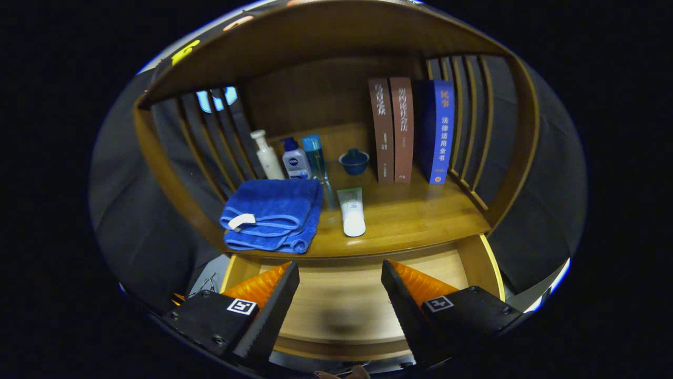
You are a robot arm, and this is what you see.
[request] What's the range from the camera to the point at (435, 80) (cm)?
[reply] Roughly 20.5 cm.
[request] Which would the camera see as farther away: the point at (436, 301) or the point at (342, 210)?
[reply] The point at (342, 210).
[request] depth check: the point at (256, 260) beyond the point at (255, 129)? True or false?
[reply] False.
